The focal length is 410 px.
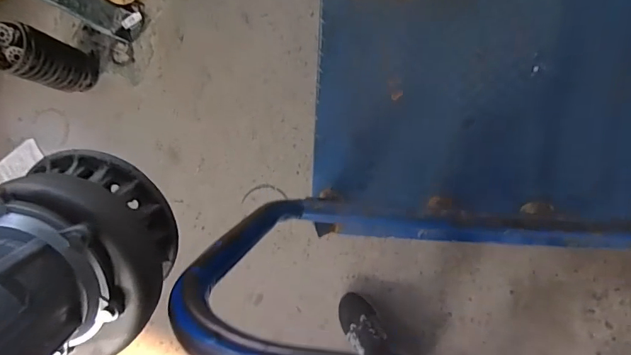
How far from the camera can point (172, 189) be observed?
129.5cm

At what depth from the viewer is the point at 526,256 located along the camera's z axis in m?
1.074

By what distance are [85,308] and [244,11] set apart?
3.673 ft

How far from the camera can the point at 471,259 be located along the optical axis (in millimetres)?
1108

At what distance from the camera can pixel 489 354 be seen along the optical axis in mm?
1071

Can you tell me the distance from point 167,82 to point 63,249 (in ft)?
3.624

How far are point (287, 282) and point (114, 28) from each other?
935mm

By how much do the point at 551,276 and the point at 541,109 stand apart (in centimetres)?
47.5

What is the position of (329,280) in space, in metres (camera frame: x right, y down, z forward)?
(0.040, 0.298, 1.172)

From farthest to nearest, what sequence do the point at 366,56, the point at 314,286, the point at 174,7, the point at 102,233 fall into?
the point at 174,7 → the point at 314,286 → the point at 366,56 → the point at 102,233

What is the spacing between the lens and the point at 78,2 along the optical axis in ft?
3.879

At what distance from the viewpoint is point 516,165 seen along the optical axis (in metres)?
0.875

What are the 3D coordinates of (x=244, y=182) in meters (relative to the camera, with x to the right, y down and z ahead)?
(-0.216, 0.016, 1.263)

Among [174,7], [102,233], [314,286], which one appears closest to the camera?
[102,233]

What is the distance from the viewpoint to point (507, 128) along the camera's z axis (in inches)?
34.75

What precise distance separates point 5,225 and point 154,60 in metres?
1.130

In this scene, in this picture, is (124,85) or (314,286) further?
(124,85)

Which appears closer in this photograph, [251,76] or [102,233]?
[102,233]

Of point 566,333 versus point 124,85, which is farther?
point 124,85

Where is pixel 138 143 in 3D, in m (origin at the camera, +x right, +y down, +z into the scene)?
(-0.541, -0.103, 1.295)

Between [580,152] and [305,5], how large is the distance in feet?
2.752

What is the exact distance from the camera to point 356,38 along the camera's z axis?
3.274 ft

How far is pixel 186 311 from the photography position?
0.283 metres
